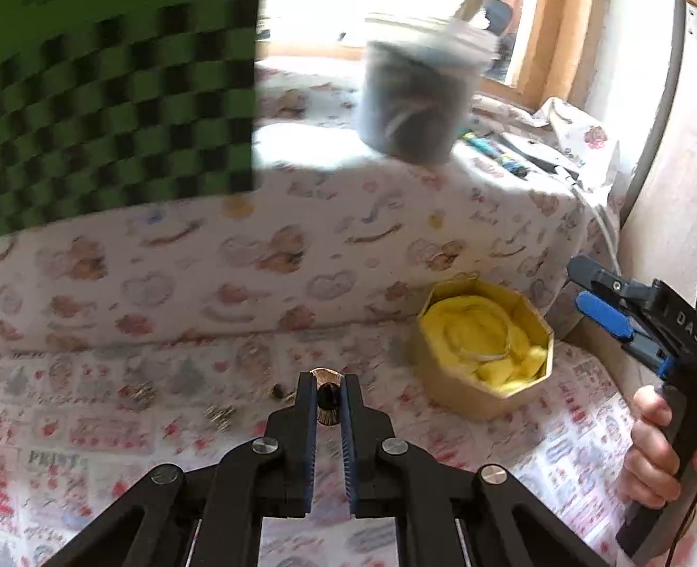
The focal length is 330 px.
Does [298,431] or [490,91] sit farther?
[490,91]

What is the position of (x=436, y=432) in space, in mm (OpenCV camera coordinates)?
(68, 110, 218)

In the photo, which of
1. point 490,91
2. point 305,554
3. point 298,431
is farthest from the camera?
point 490,91

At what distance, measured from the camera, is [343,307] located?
26.6 centimetres

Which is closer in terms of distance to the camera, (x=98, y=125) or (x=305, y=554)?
(x=98, y=125)

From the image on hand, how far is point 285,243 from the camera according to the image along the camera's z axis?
20.2 centimetres

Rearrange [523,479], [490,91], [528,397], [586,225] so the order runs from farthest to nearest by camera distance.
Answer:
1. [490,91]
2. [586,225]
3. [528,397]
4. [523,479]

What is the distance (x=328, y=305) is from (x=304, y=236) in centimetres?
7.4

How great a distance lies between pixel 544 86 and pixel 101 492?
0.62 meters

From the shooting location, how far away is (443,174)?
0.20m

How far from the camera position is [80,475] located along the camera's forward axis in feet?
0.44

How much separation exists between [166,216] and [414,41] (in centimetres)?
17.6

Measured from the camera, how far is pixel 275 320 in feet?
0.83

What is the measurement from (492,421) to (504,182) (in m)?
0.19

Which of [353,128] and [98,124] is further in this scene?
[353,128]

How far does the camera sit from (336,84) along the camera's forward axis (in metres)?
0.24

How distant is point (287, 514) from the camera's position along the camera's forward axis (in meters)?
0.06

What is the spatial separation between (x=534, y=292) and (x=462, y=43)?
0.931 feet

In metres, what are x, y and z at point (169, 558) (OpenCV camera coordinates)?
(-0.032, 0.050, 0.036)

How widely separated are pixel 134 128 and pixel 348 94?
19.3 centimetres

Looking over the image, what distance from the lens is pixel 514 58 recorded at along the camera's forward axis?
31.2 centimetres

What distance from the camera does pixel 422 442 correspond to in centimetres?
21.0

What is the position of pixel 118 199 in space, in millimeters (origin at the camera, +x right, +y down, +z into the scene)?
(-108, -42, 123)
